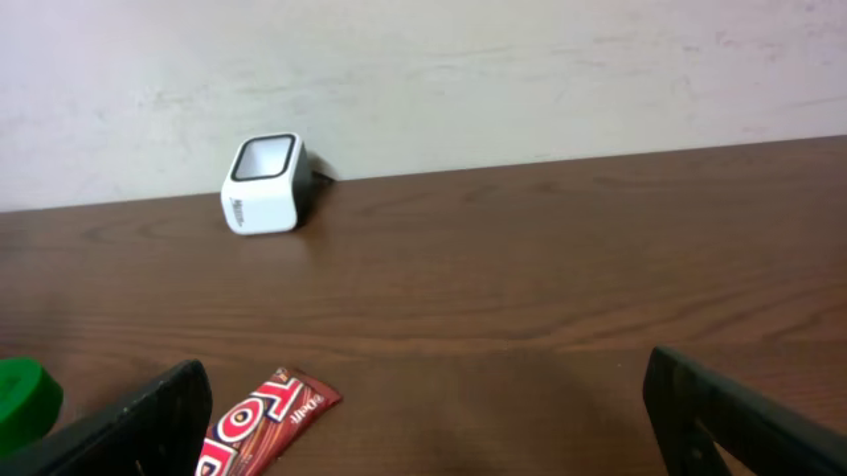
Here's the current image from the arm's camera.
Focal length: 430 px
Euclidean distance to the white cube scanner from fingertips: 16.4in
